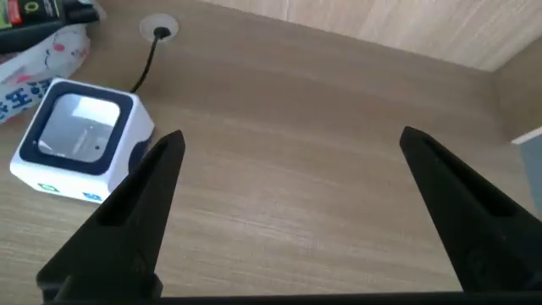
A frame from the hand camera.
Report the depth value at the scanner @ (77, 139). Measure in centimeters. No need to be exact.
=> ~27 centimeters
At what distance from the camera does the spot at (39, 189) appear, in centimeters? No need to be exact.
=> ~29 centimeters
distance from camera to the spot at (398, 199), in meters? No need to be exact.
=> ~0.37 meters
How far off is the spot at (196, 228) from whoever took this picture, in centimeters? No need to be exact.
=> ~31 centimeters
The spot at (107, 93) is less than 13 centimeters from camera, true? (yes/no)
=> no
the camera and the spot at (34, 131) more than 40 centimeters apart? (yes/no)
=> no
